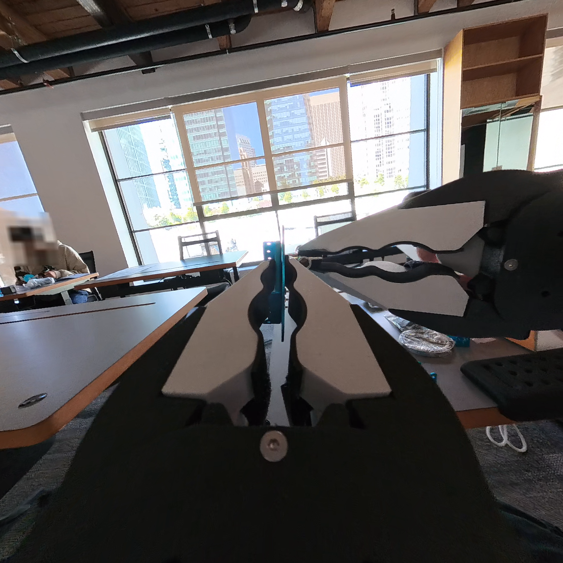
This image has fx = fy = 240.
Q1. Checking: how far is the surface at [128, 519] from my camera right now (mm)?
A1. 41 mm.

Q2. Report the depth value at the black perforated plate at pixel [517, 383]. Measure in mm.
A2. 329 mm.

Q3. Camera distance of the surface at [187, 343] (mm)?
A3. 79 mm.

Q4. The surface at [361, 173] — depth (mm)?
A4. 3697 mm.

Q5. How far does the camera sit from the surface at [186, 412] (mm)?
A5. 60 mm.

